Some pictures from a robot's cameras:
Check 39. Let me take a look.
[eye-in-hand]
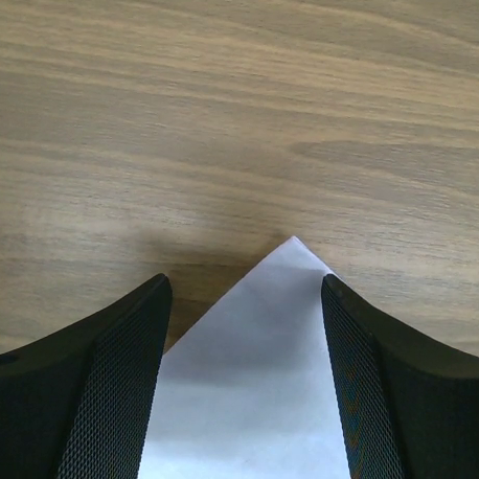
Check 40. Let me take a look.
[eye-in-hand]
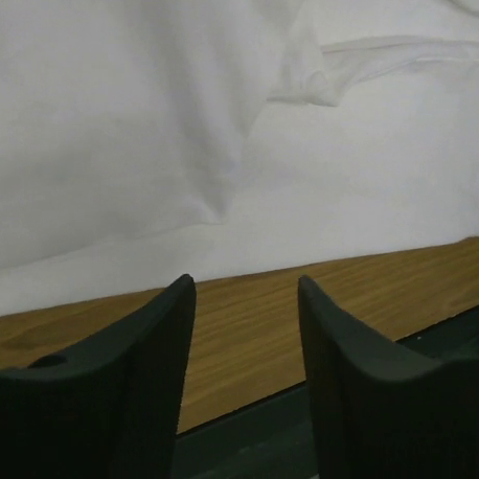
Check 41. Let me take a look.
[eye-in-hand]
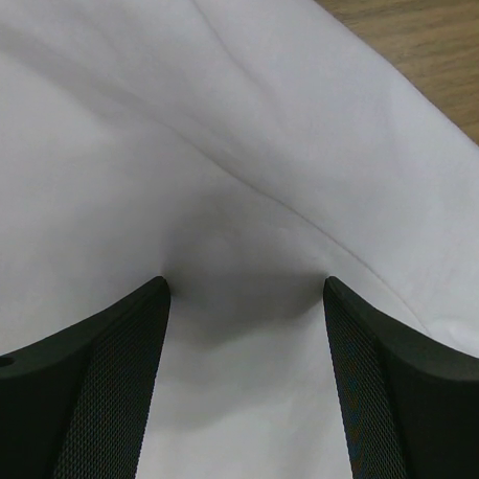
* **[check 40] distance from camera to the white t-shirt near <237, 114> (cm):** 18.6
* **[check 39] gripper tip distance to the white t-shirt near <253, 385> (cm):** 4.1
